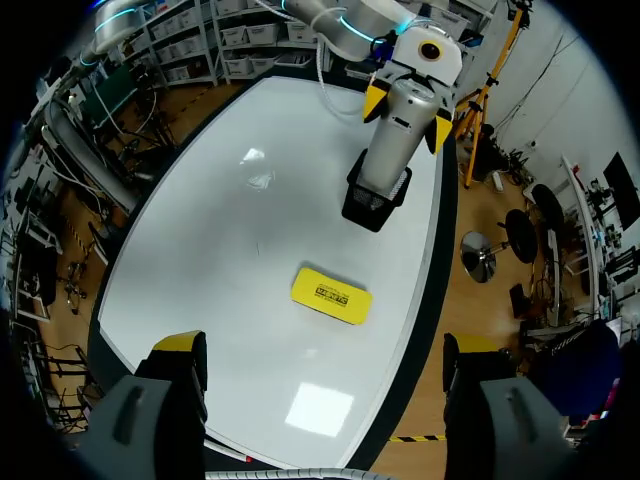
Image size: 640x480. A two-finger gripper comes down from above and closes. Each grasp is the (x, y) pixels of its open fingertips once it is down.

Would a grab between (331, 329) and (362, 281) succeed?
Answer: Yes

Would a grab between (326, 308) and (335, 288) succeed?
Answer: No

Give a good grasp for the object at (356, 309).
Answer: [[321, 320], [339, 276]]

